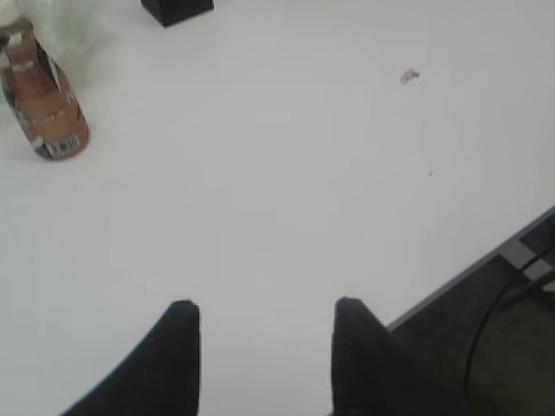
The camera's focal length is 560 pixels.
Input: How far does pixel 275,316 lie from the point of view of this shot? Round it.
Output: 42 cm
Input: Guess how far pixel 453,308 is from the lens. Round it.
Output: 125 cm
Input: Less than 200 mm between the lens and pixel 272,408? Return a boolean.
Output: false
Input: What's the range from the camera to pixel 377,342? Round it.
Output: 10 cm
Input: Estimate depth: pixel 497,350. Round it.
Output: 118 cm
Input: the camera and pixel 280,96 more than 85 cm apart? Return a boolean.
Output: false
